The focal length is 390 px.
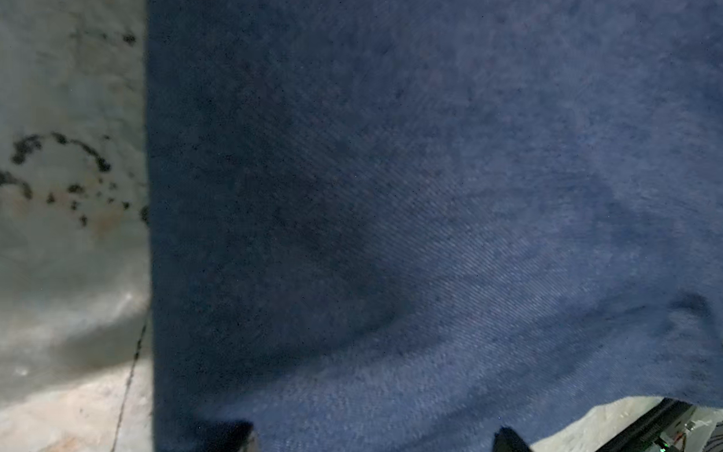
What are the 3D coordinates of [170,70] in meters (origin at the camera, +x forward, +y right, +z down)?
(0.080, -0.039, -0.030)

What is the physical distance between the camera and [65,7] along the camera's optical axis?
7.2 cm

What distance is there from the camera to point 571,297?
5.42 inches

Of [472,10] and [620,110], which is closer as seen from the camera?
[472,10]

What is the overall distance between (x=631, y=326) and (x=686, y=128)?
9.5cm

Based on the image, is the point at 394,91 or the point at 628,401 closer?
the point at 394,91

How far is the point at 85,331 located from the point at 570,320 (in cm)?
15.5

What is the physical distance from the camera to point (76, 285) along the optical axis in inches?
3.59

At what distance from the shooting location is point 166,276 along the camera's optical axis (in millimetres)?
96

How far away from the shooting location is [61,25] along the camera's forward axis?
73 mm

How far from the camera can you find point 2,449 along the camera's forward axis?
9.8cm

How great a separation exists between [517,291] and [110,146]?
11.3cm

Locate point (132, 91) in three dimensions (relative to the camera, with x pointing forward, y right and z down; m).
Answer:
(0.082, -0.047, -0.026)

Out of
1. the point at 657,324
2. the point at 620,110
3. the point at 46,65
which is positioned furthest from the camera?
the point at 657,324

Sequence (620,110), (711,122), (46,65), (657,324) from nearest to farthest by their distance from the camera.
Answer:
(46,65) → (620,110) → (711,122) → (657,324)

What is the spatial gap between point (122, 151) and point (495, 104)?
0.274 feet

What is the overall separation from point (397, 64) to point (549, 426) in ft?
0.610

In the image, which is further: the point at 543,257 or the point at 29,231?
the point at 543,257

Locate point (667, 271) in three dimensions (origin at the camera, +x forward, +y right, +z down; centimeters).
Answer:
(16.9, 13.7, 1.9)

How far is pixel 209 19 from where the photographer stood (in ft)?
0.252

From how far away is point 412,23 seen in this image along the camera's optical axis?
0.254ft

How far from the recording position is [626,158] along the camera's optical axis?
0.381 ft

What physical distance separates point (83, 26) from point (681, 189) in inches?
7.24
